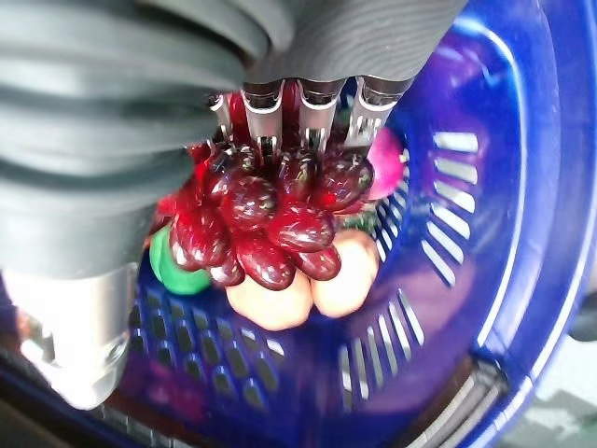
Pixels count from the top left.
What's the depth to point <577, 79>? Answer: 10.3 cm
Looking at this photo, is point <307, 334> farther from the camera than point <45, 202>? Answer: yep
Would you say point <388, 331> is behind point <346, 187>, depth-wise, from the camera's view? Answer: yep
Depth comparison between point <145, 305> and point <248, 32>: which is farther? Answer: point <145, 305>
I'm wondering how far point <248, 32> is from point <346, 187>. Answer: 6.7 cm
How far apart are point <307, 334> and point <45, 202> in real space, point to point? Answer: 29.6 cm
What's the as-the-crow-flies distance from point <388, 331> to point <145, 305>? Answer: 24.6 cm
